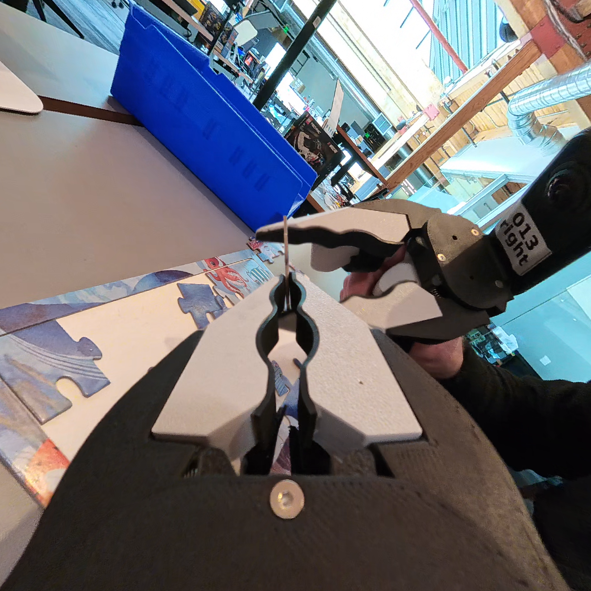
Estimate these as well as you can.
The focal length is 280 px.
Input: Check: the blue bin near (208, 135) nearer than 30 cm to camera? Yes or no?
Output: No
Input: What is the distance between the camera and the point at (177, 192)? Use cm.
Output: 34.1 cm
Input: Camera distance of the point at (308, 258)? Use cm.
Output: 53.7 cm
Input: I wonder if the point at (428, 268) is further away from the camera than the point at (491, 327). Yes or no?
Output: No
Input: Along the viewing direction, how far away is the point at (139, 51)? Use cm.
Output: 34.5 cm
Input: What's the camera's distance to the point at (217, 158)? Use cm.
Output: 38.7 cm
Input: Tell me if the point at (560, 22) is beyond 170 cm from the camera. Yes or no?
Output: Yes
